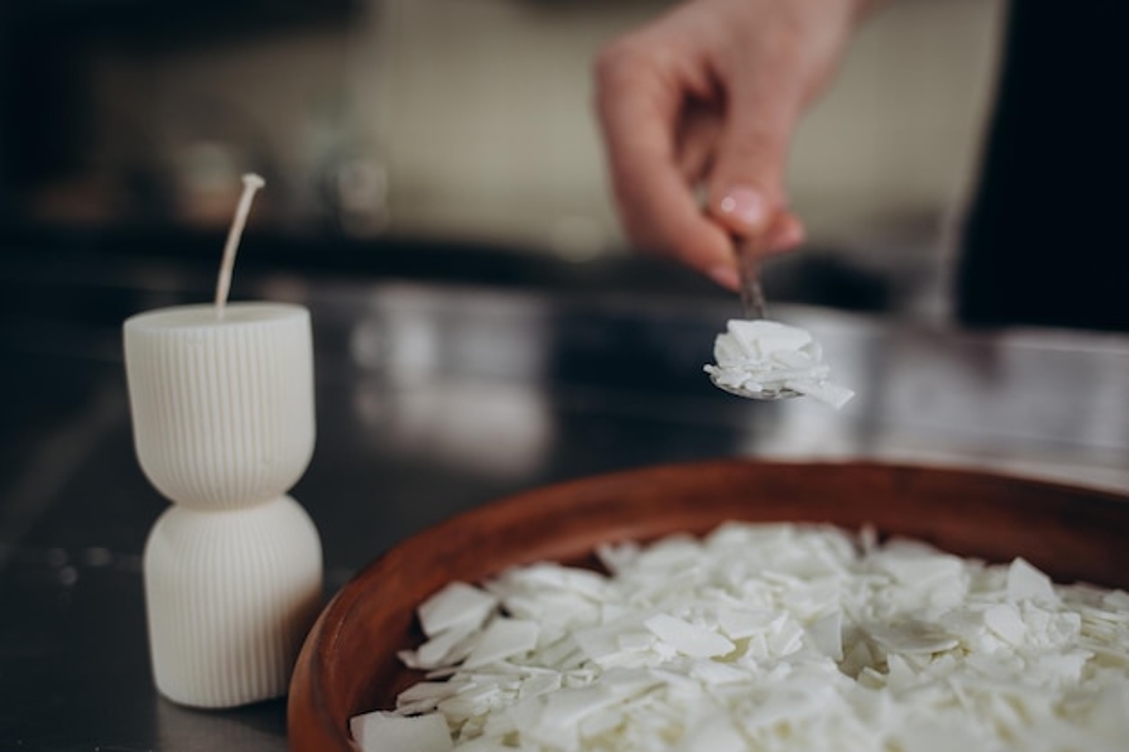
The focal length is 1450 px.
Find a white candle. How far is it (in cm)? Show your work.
Position in the image: (226, 491)
Edge pixels: (229, 704), (244, 181)
Size in the image = sqrt((244 - 229)^2 + (704 - 181)^2) = 523 px
Real size ≈ 13.4 cm
Distance from the camera = focal length * real size / size in the image = 1450 * 13.4 / 523 = 37.2 cm
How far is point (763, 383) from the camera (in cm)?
38.4
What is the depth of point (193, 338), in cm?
35.6
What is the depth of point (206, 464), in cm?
36.2
